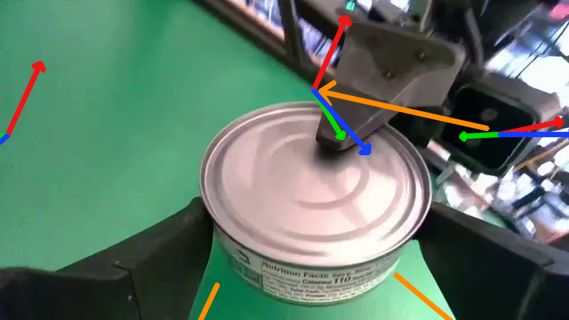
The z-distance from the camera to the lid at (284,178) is 10 cm.
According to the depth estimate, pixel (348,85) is 13 cm from the camera.
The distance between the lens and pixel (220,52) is 37 cm.
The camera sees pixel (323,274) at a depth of 8 cm.
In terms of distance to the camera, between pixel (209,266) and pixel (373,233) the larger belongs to pixel (209,266).
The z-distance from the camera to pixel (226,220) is 9 cm.
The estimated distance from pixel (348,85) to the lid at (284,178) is 5 cm.
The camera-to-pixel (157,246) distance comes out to 7 cm.
